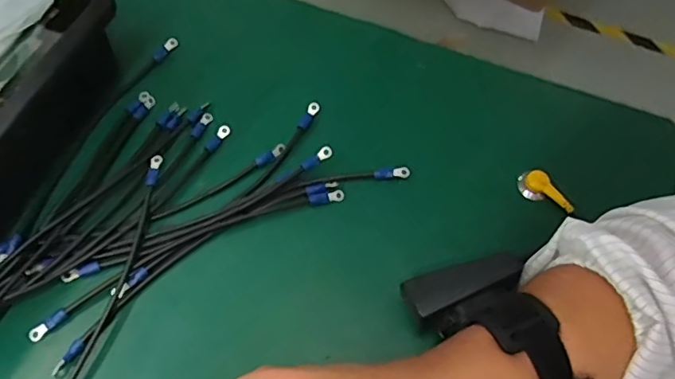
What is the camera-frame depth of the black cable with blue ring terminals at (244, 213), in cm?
41.2
